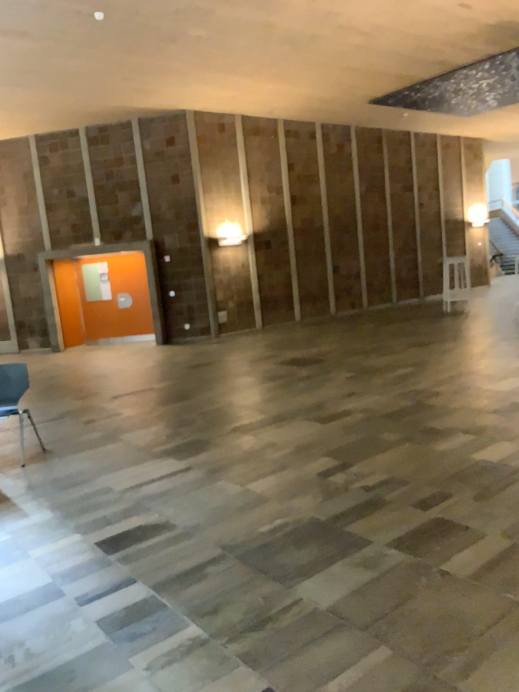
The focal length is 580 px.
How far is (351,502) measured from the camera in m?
3.48

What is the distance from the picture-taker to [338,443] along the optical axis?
4594 millimetres

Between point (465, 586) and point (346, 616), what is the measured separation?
0.56 metres

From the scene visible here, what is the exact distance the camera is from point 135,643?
2.35 metres

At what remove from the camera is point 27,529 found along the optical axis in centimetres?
354

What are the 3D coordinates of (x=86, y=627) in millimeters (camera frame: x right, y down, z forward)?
(-746, 1213, 2484)

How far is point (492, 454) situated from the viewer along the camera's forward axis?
402 cm

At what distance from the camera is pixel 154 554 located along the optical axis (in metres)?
3.07

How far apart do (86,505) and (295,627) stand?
1.94 meters

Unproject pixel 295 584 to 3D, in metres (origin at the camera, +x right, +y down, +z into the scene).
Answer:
(0.16, 1.11, 2.67)

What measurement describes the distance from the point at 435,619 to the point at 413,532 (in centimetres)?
73

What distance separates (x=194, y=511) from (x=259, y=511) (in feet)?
1.34

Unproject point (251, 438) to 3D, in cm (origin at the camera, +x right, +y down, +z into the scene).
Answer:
(-8, 80, 492)

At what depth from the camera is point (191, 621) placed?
2453mm

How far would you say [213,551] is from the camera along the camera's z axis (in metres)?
3.04

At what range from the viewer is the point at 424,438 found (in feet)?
14.8
